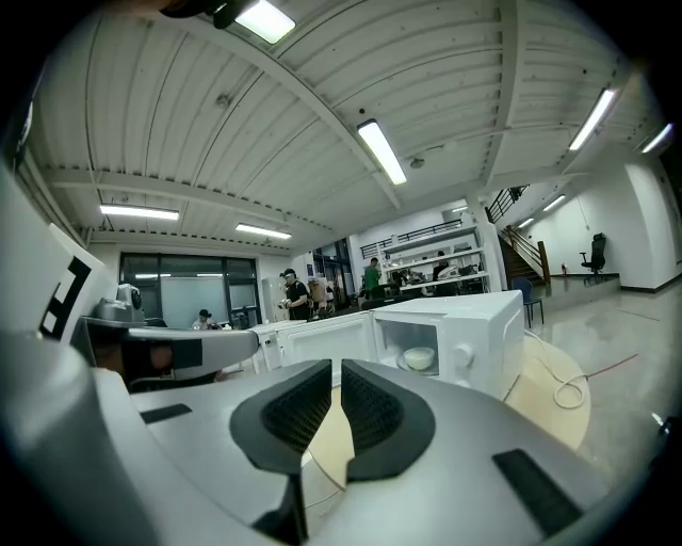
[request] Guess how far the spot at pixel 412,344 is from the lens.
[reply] It's roughly 0.65 metres from the lens.
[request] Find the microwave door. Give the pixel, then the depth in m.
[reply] 326,341, 0.55 metres
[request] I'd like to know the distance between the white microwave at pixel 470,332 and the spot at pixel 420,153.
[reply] About 2.65 metres apart.
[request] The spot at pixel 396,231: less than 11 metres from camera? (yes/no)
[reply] Yes
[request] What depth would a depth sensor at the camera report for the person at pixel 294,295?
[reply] It's 2.58 metres away.
